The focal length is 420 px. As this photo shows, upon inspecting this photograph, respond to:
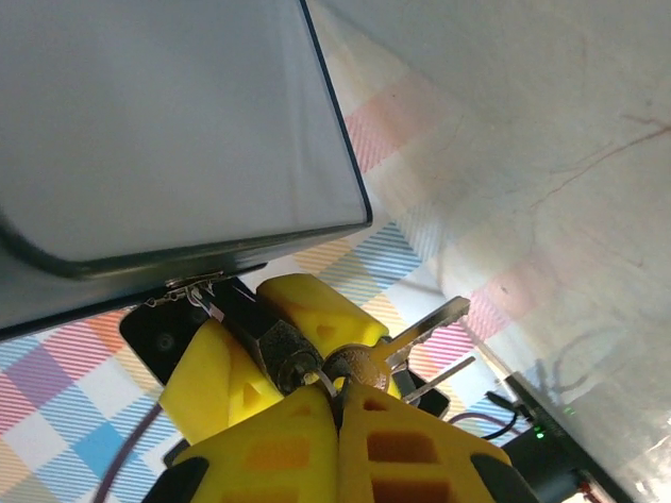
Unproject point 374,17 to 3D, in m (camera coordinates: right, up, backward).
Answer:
(0.013, 0.077, -0.137)

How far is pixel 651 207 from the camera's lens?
0.074 metres

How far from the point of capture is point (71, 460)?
28.77 inches

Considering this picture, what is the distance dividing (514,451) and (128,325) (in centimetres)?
36.9

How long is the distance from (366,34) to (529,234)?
0.310 feet

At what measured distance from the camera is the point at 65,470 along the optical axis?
28.85 inches

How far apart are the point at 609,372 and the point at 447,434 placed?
118 millimetres

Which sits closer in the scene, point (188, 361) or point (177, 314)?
point (188, 361)

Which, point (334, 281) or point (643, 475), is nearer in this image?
point (643, 475)

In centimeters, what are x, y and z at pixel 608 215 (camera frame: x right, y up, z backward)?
(5.7, 0.8, -8.8)

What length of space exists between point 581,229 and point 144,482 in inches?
34.16

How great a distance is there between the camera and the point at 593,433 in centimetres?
25.1

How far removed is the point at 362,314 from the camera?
4.77 inches

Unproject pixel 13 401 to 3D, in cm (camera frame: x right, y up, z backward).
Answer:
(-56.0, -26.1, -71.2)

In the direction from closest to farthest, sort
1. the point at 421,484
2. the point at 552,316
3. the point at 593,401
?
the point at 421,484, the point at 552,316, the point at 593,401

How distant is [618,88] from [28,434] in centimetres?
94.5

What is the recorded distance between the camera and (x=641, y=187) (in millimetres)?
73

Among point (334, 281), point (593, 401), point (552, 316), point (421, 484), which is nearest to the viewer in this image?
point (421, 484)

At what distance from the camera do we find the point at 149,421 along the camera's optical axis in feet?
2.365

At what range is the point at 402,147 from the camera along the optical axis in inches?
8.98

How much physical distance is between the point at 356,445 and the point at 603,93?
68mm

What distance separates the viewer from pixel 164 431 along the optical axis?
727 mm

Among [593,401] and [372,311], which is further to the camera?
[372,311]
